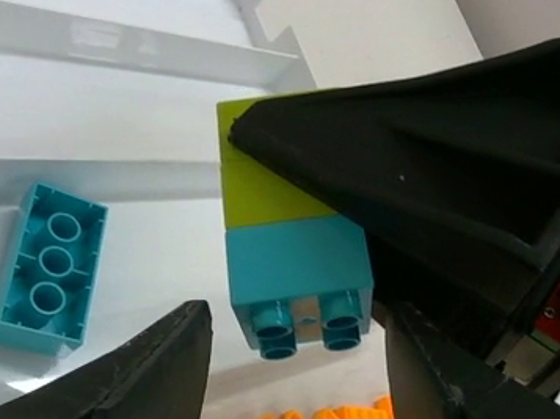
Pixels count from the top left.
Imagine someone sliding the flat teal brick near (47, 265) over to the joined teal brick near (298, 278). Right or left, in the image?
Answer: Right.
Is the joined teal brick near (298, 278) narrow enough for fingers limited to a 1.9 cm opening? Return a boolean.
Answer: False
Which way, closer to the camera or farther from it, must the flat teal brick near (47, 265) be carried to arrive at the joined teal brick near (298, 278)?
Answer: Closer.
